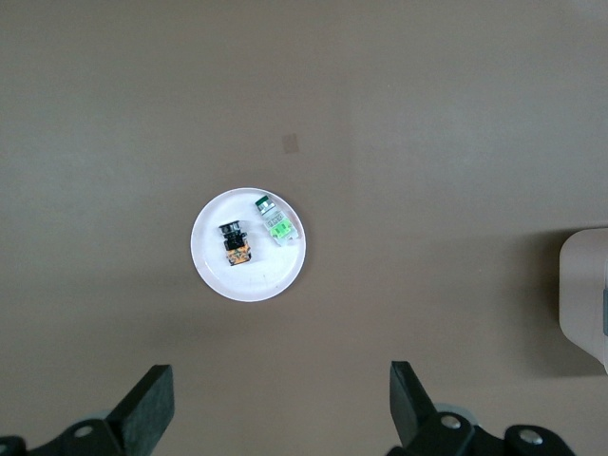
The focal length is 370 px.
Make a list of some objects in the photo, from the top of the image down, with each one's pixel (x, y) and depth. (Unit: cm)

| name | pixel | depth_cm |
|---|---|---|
| white plastic box | [583, 266] | 52.5 |
| white round plate | [273, 268] | 61.2 |

